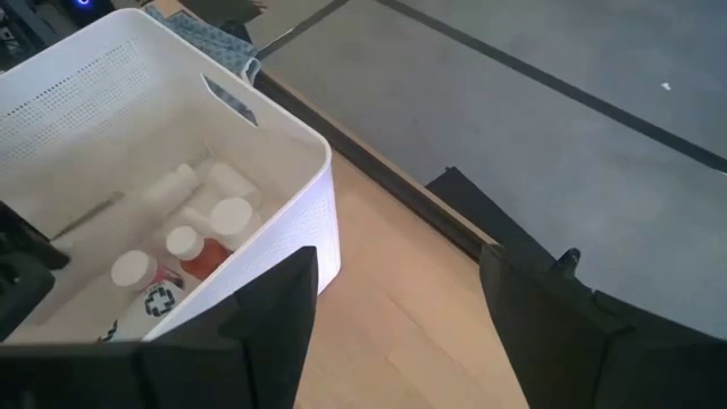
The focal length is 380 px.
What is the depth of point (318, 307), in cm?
40.3
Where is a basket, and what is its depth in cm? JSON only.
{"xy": [115, 114], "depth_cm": 41.2}
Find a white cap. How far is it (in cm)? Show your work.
Pixel: (185, 242)
Edges: (174, 254), (195, 232)
Size in pixels = √((195 − 174)² + (254 − 232)²) = 30 px
True size ≈ 2.8 cm
Depth = focal length × true size / size in pixels = 380 × 2.8 / 30 = 35.5 cm
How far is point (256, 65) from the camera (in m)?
0.580
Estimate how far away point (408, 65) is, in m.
1.718
